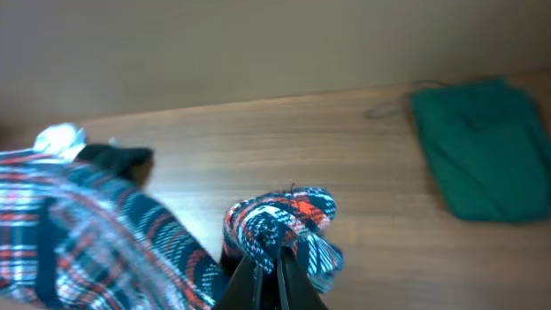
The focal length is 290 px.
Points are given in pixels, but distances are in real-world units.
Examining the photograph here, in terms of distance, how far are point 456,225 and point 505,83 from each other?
275mm

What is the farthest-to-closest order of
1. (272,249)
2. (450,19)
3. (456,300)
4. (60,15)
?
(60,15)
(450,19)
(456,300)
(272,249)

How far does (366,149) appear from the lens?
0.563 meters

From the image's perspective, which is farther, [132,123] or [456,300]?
[132,123]

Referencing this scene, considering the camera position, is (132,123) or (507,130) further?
(132,123)

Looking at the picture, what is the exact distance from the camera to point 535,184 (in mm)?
418

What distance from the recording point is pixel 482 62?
545 millimetres

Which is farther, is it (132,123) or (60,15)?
(132,123)

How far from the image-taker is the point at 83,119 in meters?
0.814

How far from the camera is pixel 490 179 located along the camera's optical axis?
17.27 inches

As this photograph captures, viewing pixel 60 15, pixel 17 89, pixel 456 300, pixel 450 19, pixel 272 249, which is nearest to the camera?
pixel 272 249

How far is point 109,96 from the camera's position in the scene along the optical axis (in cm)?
71.4

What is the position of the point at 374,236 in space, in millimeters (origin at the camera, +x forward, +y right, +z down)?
(485, 168, 138)

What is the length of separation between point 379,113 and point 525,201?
27.8 cm

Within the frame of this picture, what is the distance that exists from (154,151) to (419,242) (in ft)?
1.953

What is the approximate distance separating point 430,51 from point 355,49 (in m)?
0.139

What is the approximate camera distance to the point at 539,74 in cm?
55.1

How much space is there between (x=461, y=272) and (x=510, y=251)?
0.080 m

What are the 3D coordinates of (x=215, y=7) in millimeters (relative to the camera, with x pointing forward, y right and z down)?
(470, -99, -243)

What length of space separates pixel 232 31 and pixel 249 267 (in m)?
0.511

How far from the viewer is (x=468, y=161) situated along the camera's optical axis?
1.518 feet

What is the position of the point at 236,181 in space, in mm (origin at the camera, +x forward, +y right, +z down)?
(601, -81, 54)

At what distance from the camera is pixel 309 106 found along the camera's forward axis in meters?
0.645
